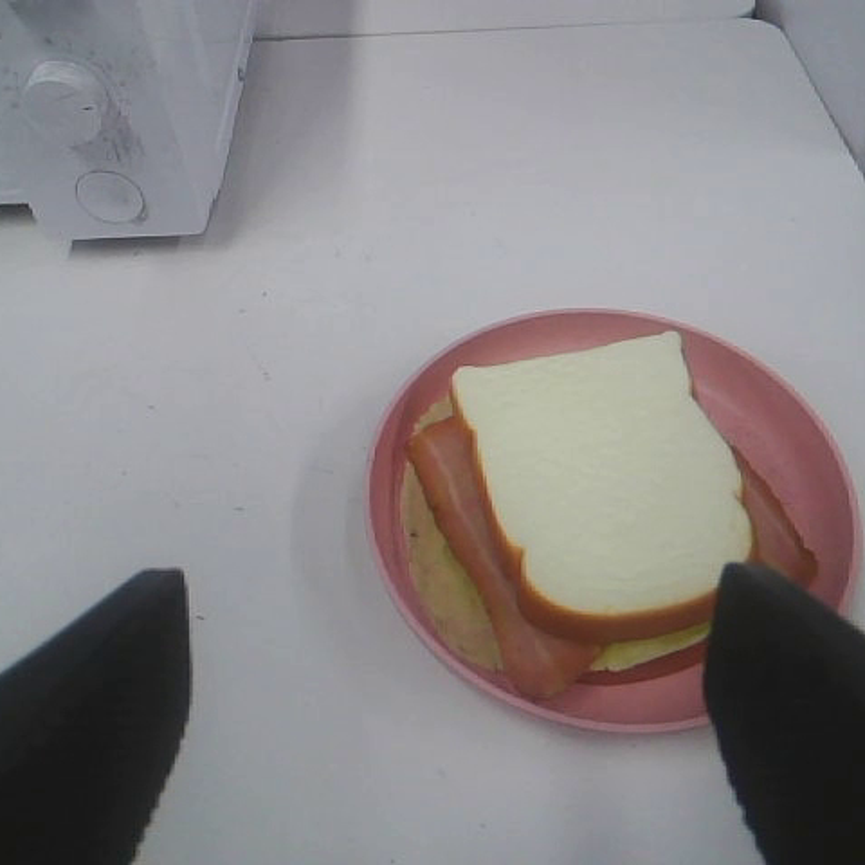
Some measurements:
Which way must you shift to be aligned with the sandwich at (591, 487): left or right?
Right.
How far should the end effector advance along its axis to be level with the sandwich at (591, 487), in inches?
About 8.7 in.
